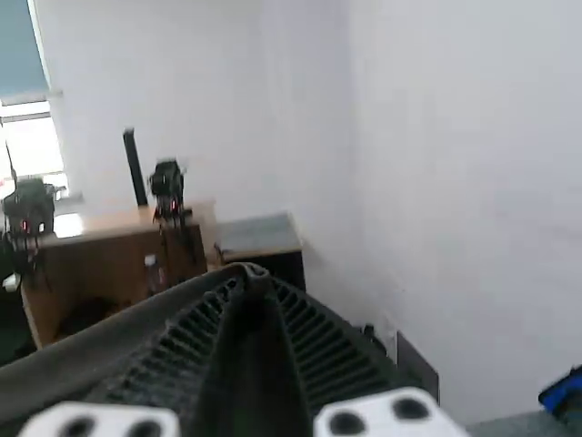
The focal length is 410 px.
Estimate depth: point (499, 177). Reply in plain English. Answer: About 679 mm.
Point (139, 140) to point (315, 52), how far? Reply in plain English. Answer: roughly 589 mm
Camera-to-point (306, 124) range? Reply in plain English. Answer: The camera is 1217 mm from point (306, 124).
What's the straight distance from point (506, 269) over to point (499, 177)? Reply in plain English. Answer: 156 mm or so.
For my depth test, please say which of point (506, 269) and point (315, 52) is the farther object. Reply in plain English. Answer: Point (315, 52).
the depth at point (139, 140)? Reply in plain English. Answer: Its depth is about 1271 mm.
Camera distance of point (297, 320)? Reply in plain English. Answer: It's roughly 105 mm from the lens.
